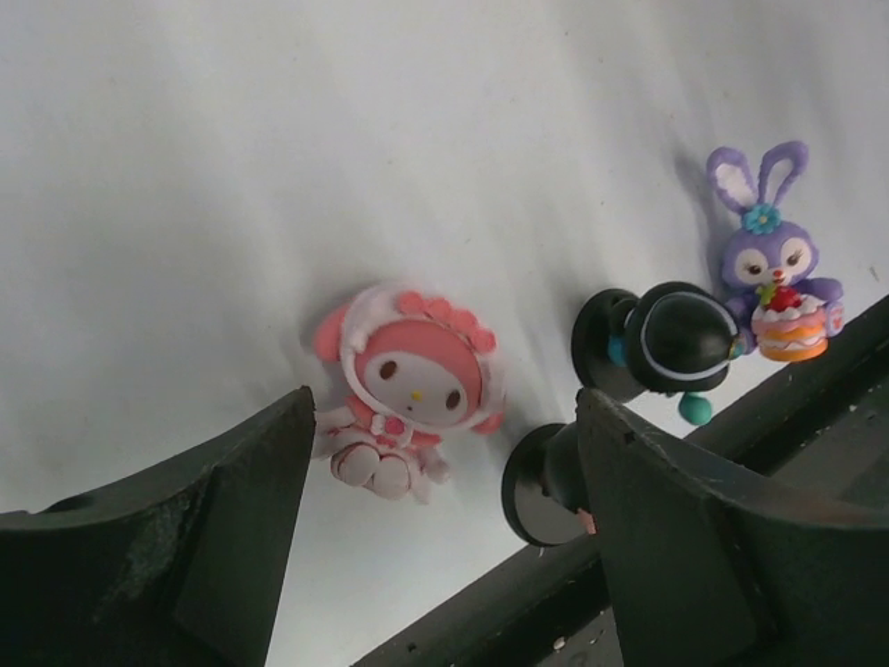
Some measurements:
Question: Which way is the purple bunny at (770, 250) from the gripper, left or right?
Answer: Easy: right.

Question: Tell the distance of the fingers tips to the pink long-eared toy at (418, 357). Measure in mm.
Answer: approx 14 mm

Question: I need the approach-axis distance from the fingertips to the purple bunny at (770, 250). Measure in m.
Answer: Approx. 0.089 m.

